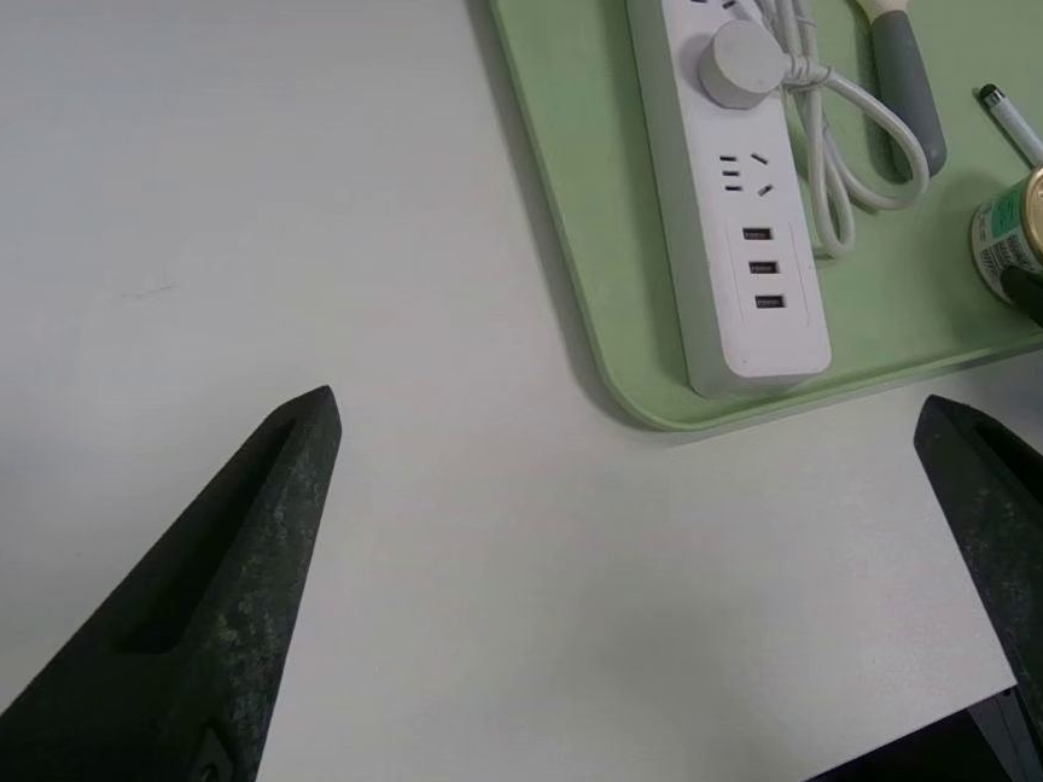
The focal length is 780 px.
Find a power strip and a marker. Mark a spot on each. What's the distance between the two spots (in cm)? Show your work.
Power strip: at (729, 191), depth ≈ 30.2 cm
Marker: at (997, 104), depth ≈ 39.1 cm
Gap across the image ≈ 17.2 cm
Depth gap = 39.1 - 30.2 = 8.9 cm
Distance = √(gap across the image² + depth gap²) = √(17.2² + 8.9²) = 19.4 cm
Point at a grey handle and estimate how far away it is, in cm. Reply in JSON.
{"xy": [901, 68], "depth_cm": 36.2}
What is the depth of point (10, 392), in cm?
24.5
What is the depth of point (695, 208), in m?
0.298
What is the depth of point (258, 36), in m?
0.293
